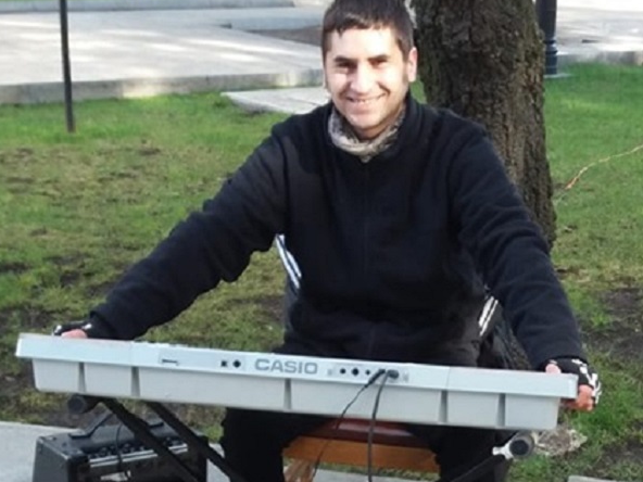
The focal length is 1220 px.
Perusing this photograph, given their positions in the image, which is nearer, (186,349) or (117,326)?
(186,349)

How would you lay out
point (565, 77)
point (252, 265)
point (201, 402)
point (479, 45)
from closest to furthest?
point (201, 402) < point (479, 45) < point (252, 265) < point (565, 77)

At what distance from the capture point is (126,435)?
3198 mm

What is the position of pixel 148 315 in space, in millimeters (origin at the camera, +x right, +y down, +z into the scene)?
(-395, 170, 2822)

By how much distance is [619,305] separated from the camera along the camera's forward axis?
5.28 metres

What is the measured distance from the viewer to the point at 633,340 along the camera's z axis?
4.88 meters

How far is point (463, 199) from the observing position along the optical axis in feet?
9.40

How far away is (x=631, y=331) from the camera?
4972mm

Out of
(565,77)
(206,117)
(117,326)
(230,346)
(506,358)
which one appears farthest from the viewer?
(565,77)

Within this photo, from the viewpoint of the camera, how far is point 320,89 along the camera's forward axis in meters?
11.2

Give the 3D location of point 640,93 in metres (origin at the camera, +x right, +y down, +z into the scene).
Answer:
(2.98, -1.38, 11.30)

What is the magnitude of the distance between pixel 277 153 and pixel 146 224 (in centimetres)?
361

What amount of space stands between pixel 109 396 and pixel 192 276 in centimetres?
58

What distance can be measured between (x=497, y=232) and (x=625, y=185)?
4.90 m

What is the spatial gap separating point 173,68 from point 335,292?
9321 mm

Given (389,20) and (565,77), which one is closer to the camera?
(389,20)

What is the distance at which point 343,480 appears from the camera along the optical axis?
3.75 m

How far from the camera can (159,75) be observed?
11.4 metres

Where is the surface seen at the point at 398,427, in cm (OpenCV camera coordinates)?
(19, 46, 301)

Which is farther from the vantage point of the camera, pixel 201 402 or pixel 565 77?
pixel 565 77

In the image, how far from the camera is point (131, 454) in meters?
3.13

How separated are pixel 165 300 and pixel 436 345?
26.1 inches

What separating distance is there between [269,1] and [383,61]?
1835 centimetres
